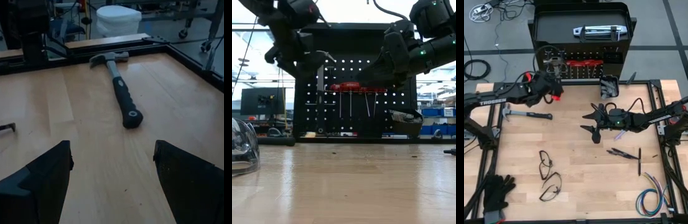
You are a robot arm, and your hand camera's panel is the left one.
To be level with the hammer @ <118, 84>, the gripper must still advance 0.308 m.
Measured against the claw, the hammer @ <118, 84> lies right.
